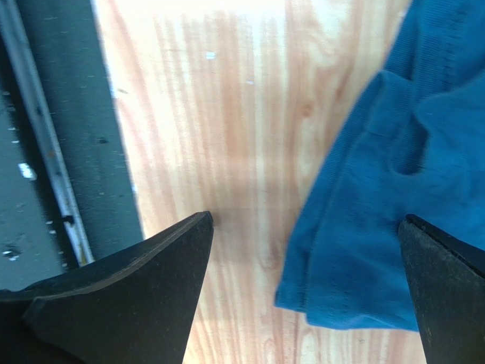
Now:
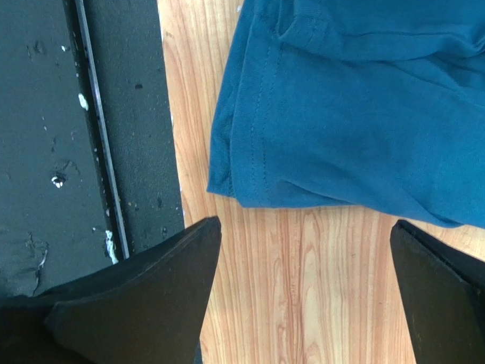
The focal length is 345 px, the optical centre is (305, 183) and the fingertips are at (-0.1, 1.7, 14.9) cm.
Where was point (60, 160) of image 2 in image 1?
[10, 233]
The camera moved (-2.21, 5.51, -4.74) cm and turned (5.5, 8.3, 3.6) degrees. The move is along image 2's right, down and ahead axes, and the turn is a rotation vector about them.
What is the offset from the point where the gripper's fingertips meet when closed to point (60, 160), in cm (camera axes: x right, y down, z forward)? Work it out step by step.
In image 1: (10, 233)
Lens distortion: small
Corrected for the turn = (10, 233) rotated by (-5.5, -8.3, -3.6) degrees = (-93, 302)
Disparity in x = -93 - 60 = -153 px
Pixels from centre = -93 - 305 = -398 px
Depth = (focal length * move right - pixels from centre * move ahead) / disparity = (345 * (-2.21) - (-398) * (-4.74)) / (-153) = (-762.45 - 1886.52) / (-153) = -2648.97 / (-153) = 17.3 cm
Right of the camera = (x - centre x) * depth / focal length = (60 - 305) * 17.3 / 345 = -12.3 cm
Down from the camera = (y - centre y) * depth / focal length = (160 - 183) * 17.3 / 345 = -1.2 cm
Offset = (right, down, depth) - fingertips = (-12.3, -1.2, 17.3) - (-0.1, 1.7, 14.9) = (-12.2, -2.9, 2.4) cm
Between the fingers? no
